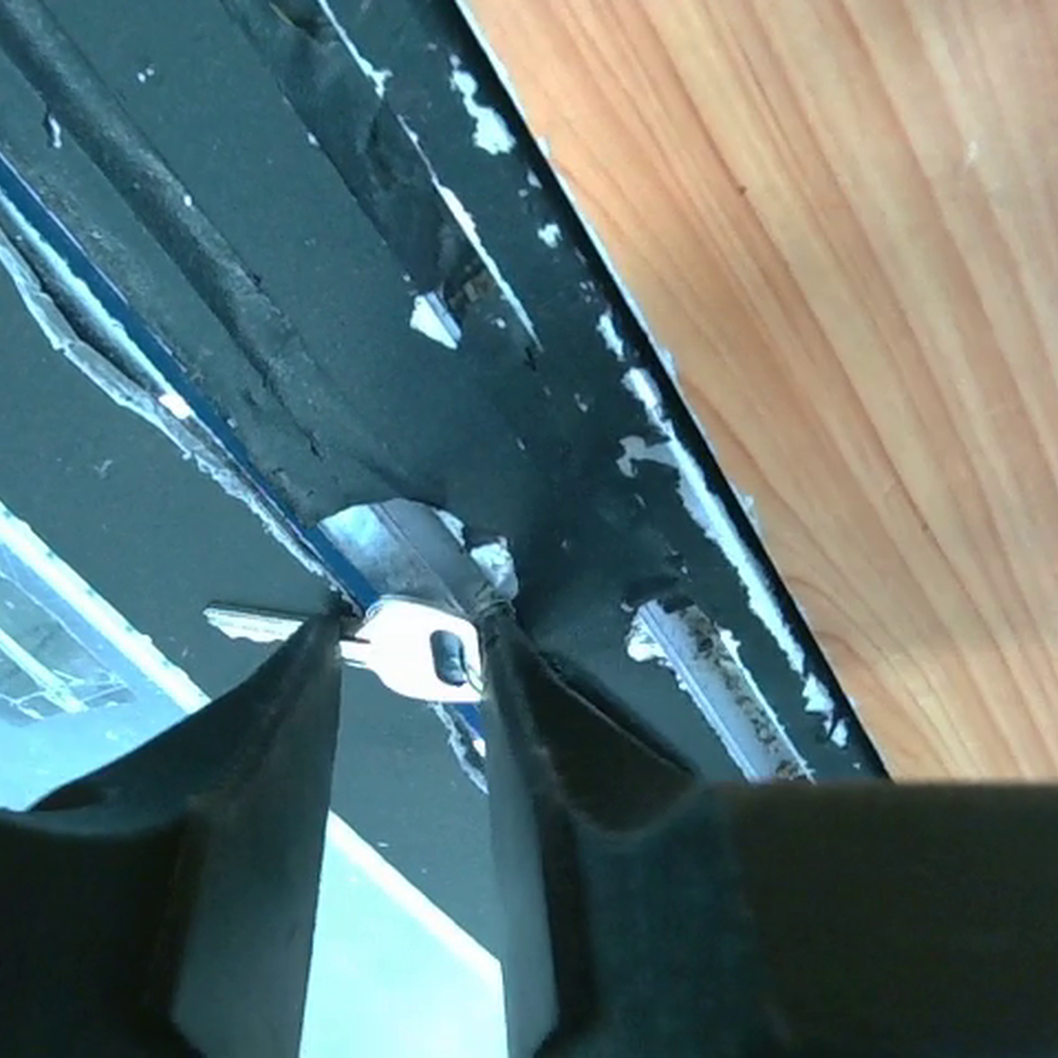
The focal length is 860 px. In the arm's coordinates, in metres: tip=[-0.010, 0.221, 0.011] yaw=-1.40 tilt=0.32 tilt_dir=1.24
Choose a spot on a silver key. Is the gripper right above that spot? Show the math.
Silver key: pixel (422, 655)
Spot straight below the gripper: (410, 636)
Error right in the picture ≈ 0.002 m
Error up in the picture ≈ -0.002 m
Picture right, in the arm's axes = (cos(yaw), sin(yaw)) = (cos(-1.40), sin(-1.40)) = (0.170, -0.985)
Picture up, in the arm's axes = (-sin(yaw), cos(yaw)) = (0.985, 0.170)
Move = error right × picture right + error up × picture up = 0.002 × (0.170, -0.985) + (-0.002) × (0.985, 0.170) = (-0.002, -0.002) m
Target = tip + move = (-0.010, 0.221) + (-0.002, -0.002) = (-0.012, 0.219) m
Length of the move = √((-0.002)² + (-0.002)²) = 0.003 m
Lined up (within 0.02 m)? 0.003 < 0.02, so yes
